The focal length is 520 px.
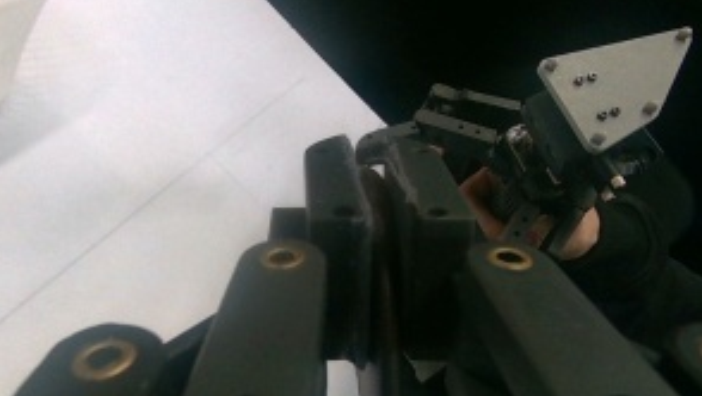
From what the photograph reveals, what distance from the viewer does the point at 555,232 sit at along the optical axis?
293 millimetres

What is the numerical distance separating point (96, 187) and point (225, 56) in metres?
0.20

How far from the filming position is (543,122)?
0.29 meters

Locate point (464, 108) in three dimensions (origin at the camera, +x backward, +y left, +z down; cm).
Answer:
(-31.8, -6.8, -5.3)

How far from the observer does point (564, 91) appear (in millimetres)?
268

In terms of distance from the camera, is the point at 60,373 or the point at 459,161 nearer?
the point at 60,373

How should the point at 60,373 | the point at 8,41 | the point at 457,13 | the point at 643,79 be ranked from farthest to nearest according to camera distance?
1. the point at 457,13
2. the point at 643,79
3. the point at 8,41
4. the point at 60,373

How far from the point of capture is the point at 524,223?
288mm

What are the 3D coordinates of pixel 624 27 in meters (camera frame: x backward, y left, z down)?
(-1.066, -0.541, -0.337)

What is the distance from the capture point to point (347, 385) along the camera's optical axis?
35.0 cm

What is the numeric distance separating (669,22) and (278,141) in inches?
38.33

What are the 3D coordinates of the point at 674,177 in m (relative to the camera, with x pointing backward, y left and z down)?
(-1.274, -0.777, -0.047)

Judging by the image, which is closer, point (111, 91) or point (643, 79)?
point (643, 79)

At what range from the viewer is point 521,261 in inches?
3.18

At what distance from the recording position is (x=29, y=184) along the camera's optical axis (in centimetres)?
27.4

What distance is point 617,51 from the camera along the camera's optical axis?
0.27 metres

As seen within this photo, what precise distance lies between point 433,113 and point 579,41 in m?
0.90

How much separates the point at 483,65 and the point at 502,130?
841mm

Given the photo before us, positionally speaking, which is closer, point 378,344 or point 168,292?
point 378,344

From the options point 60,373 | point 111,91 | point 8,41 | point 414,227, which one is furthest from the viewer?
point 111,91

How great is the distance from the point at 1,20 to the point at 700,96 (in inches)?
51.38

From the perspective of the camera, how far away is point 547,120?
291mm

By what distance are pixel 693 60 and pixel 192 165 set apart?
44.70 inches
